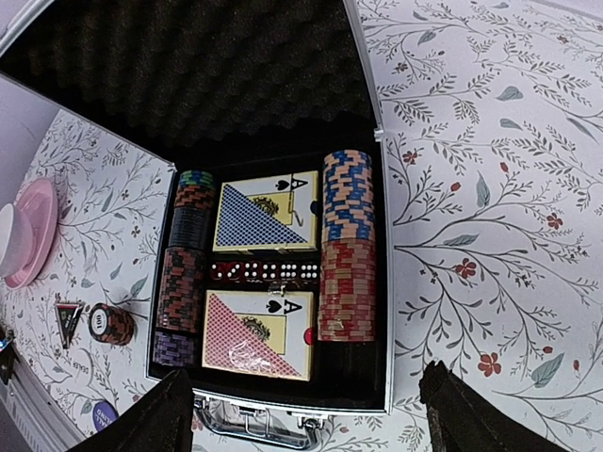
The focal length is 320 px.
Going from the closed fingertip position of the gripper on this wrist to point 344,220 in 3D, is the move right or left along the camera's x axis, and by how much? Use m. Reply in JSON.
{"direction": "right", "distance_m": 0.027}

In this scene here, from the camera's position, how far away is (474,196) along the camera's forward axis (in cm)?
23.7

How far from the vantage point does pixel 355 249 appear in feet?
0.687

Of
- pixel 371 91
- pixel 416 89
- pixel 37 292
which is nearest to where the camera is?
pixel 371 91

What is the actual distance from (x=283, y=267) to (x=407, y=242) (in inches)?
3.89

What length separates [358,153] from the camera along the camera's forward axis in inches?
9.19

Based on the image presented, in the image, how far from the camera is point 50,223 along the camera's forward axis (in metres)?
0.374

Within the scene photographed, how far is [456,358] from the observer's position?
7.94 inches

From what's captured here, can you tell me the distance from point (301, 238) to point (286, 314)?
2.26 inches

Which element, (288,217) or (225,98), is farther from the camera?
(288,217)

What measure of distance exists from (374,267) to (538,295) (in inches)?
5.30

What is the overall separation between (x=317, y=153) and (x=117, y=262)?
0.263 m

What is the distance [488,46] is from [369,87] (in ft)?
0.745

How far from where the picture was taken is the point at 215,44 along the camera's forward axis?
0.529 feet

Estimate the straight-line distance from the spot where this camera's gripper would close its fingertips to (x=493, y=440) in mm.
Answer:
59

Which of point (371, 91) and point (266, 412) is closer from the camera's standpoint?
point (371, 91)

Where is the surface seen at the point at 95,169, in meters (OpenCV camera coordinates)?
(-0.311, -0.081, 0.408)

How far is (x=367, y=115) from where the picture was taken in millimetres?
236

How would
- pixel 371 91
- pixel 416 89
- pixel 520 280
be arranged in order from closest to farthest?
pixel 371 91
pixel 520 280
pixel 416 89

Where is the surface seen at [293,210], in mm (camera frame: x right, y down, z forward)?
(-8, -10, 252)

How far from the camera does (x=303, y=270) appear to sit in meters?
0.239

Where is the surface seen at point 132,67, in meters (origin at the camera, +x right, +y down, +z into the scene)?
(-0.109, -0.100, 0.168)

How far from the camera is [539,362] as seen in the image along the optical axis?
17.9 cm

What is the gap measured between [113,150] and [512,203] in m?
0.493

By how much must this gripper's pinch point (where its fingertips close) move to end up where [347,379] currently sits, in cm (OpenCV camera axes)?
(2.8, 5.3, 10.5)

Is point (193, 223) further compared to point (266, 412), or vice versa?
point (193, 223)

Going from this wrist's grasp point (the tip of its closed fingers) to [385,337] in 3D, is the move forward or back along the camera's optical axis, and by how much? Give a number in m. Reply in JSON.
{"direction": "forward", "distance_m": 0.101}
